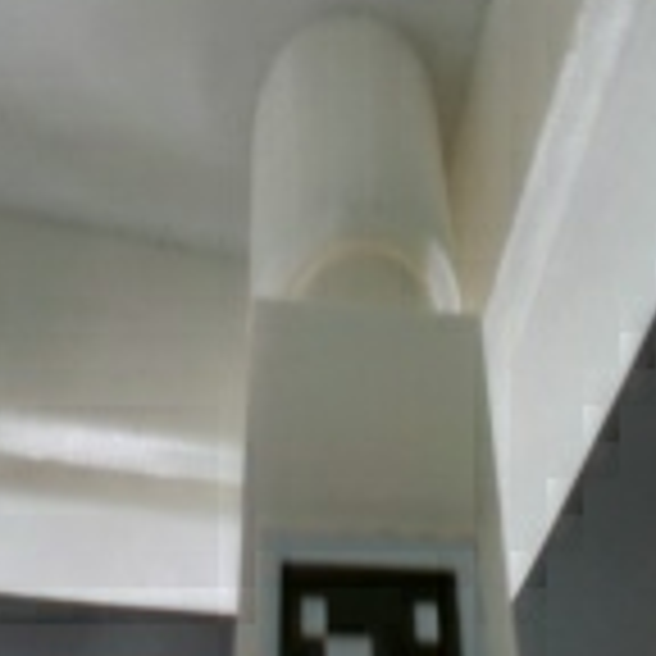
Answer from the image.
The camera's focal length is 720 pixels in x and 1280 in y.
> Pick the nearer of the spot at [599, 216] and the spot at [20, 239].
For the spot at [599, 216] versus the spot at [20, 239], closer to the camera is the spot at [599, 216].
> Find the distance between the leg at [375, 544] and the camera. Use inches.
The leg at [375, 544] is at a depth of 3.3 inches.
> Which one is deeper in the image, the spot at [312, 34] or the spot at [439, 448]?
Of the two, the spot at [439, 448] and the spot at [312, 34], the farther is the spot at [312, 34].
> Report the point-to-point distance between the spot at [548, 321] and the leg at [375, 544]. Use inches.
The spot at [548, 321] and the leg at [375, 544] sit about 1.7 inches from each other.
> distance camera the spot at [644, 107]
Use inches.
The spot at [644, 107] lies at roughly 3.7 inches from the camera.
